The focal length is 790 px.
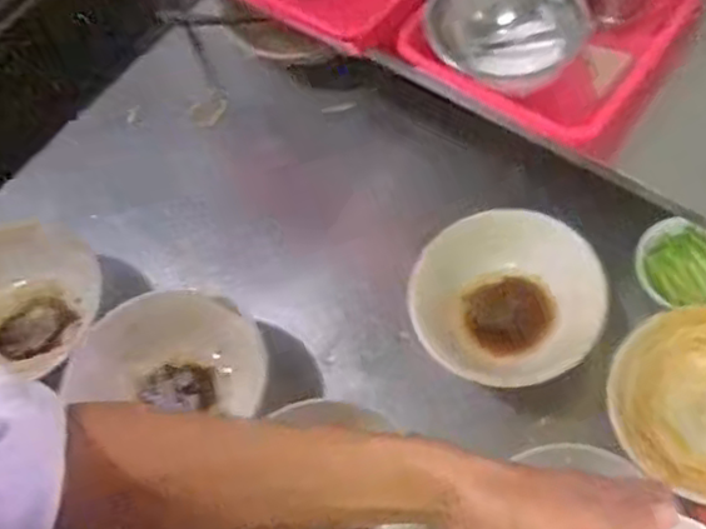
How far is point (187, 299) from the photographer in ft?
2.268

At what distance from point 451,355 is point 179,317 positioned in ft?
0.747

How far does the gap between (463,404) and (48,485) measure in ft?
1.117

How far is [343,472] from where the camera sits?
17.76 inches

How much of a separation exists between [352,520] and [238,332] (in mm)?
278

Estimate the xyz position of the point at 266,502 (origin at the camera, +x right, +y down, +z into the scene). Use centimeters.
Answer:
(-4.7, 13.4, 45.6)

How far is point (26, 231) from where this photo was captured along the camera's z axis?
0.749 metres

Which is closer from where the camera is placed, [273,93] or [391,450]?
[391,450]

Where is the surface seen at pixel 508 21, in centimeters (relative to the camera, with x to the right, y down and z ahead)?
(12.4, -19.2, 62.3)

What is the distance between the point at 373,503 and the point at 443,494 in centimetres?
4.0

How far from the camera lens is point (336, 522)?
0.455 meters

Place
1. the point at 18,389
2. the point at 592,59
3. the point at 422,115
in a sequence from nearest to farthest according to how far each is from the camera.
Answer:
the point at 18,389, the point at 592,59, the point at 422,115

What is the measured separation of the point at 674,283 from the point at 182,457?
42.6 cm

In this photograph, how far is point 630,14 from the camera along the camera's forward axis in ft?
1.941

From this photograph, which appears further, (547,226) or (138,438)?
(547,226)

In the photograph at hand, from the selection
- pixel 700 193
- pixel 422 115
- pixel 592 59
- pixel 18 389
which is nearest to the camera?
pixel 18 389

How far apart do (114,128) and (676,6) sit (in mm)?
561

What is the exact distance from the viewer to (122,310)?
2.271ft

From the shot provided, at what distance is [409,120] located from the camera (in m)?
0.807

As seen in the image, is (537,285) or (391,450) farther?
(537,285)

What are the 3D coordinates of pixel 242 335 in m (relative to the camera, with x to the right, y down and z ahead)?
(-0.091, 0.062, 0.701)

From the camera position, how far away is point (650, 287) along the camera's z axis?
661 mm

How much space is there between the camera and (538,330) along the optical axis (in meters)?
0.653
